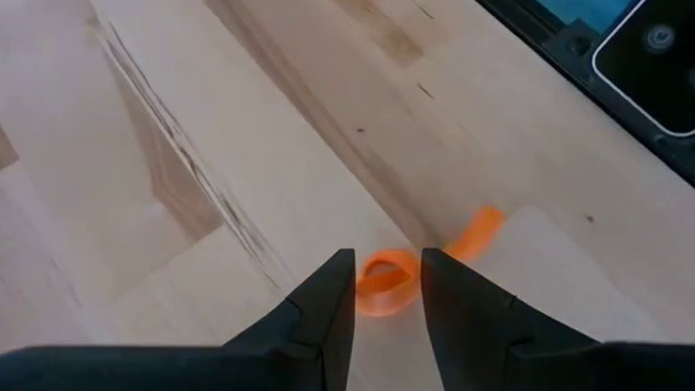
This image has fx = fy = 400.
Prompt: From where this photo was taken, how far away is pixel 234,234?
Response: 12.6 cm

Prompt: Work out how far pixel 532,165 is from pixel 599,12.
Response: 7.9 cm

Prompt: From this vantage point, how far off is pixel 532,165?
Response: 13.6 cm

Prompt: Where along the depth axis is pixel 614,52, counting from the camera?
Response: 13.4 cm

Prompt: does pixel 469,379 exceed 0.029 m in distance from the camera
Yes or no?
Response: yes

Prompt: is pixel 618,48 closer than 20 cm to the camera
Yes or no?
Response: yes

